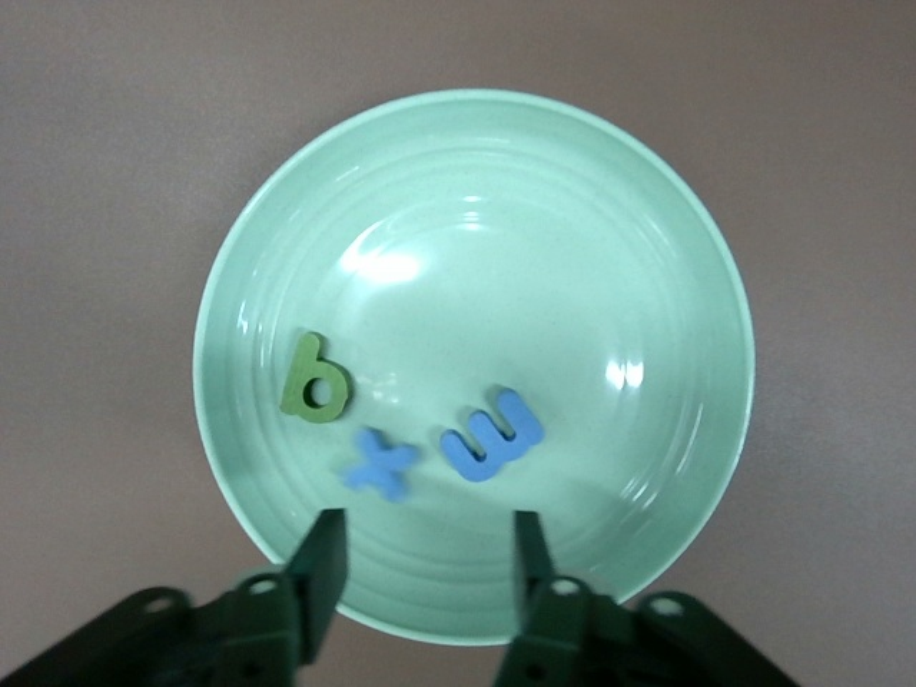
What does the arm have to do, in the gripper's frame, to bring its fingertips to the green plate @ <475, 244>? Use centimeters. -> 1.5cm right, 9.8cm up and 5.7cm forward.
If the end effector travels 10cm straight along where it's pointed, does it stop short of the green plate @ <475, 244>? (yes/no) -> No.
